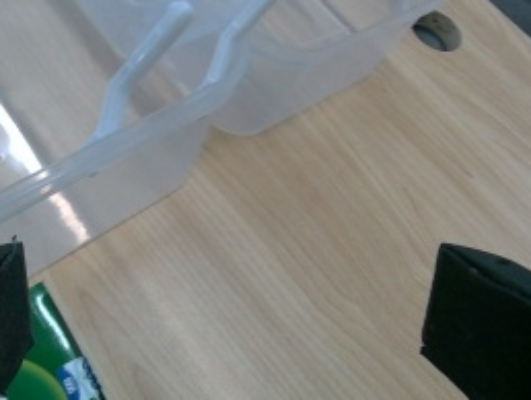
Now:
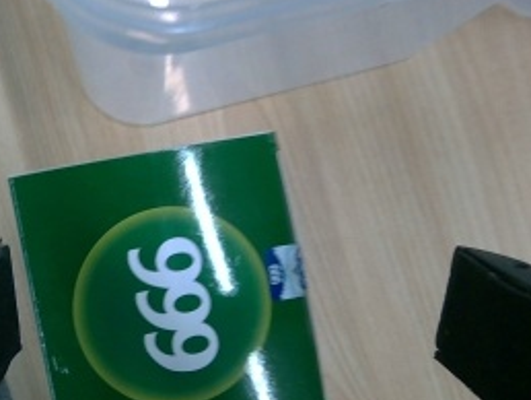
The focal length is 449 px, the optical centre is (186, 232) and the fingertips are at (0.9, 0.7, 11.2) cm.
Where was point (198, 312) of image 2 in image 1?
out of view
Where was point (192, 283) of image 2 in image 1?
out of view
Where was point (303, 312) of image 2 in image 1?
out of view
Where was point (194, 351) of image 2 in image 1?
out of view
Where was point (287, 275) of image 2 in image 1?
[79, 382]
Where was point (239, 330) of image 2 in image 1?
out of view
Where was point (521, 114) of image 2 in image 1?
[282, 196]
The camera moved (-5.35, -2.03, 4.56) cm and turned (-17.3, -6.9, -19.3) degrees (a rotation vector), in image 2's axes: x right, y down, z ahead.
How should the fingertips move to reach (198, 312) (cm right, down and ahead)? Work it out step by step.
Match in image 1: out of view, so can't triangulate
Depth by eye ≈ 12.7 cm
Right of the camera = (x − centre x) × depth ÷ focal length = (198 − 186) × 12.7 ÷ 449 = 0.3 cm
Down from the camera = (y − centre y) × depth ÷ focal length = (312 − 232) × 12.7 ÷ 449 = 2.3 cm
From the fingertips = (right, down, depth) − fingertips = (0.3, 2.3, 12.7) − (0.9, 0.7, 11.2) = (-0.6, 1.6, 1.5) cm
Between the fingers? no
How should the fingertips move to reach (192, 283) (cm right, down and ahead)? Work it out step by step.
Match in image 1: out of view, so can't triangulate
Depth by eye ≈ 12.7 cm
Right of the camera = (x − centre x) × depth ÷ focal length = (192 − 186) × 12.7 ÷ 449 = 0.2 cm
Down from the camera = (y − centre y) × depth ÷ focal length = (283 − 232) × 12.7 ÷ 449 = 1.4 cm
From the fingertips = (right, down, depth) − fingertips = (0.2, 1.4, 12.7) − (0.9, 0.7, 11.2) = (-0.7, 0.7, 1.5) cm
Between the fingers? maybe
